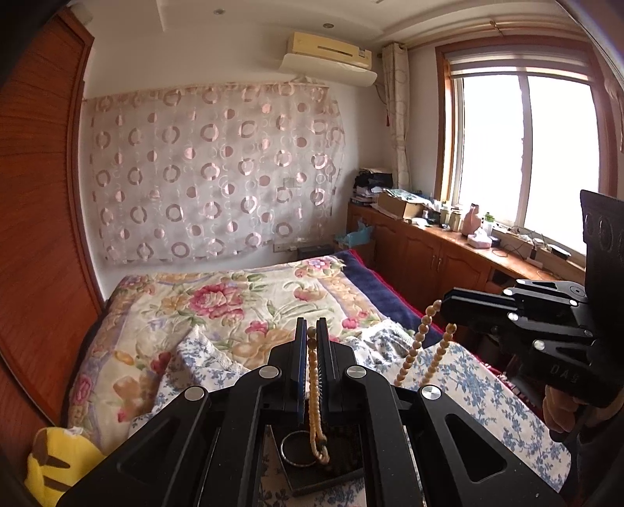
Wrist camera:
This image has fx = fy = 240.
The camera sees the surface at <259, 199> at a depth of 1.97m.
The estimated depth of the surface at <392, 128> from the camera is 1.87m.
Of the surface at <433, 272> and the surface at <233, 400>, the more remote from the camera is the surface at <433, 272>.
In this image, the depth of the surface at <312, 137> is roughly 1.91m.
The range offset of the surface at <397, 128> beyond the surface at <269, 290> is 0.60m.
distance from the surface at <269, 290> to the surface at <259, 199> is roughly 1.05m
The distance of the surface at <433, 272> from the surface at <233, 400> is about 1.67m.
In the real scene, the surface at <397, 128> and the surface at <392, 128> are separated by 0.07m, point to point.
